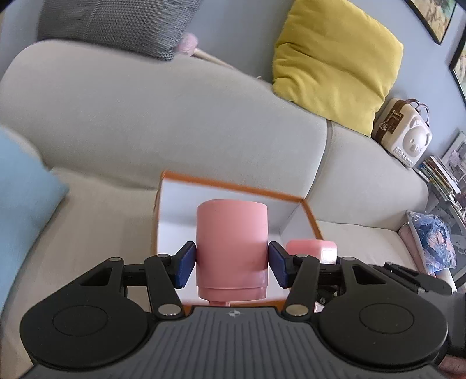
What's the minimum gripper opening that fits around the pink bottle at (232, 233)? roughly 4.3 cm
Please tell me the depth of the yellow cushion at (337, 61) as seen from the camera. roughly 46.2 cm
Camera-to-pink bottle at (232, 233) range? roughly 12.3 cm
